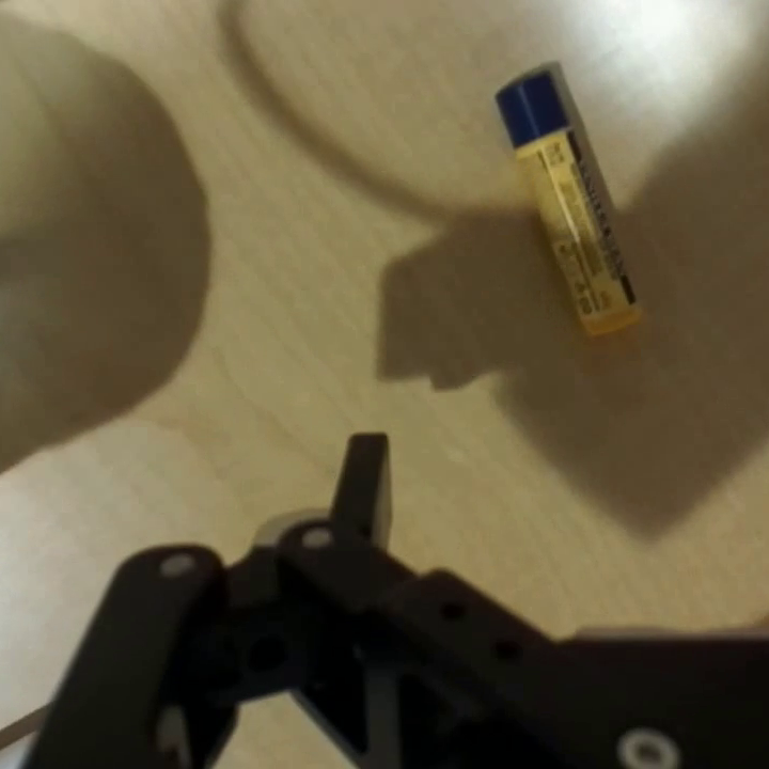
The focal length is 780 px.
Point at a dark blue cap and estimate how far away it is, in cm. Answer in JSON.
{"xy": [528, 97], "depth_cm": 19.1}
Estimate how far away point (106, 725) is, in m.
0.08
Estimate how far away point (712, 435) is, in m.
0.23
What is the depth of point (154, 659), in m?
0.09
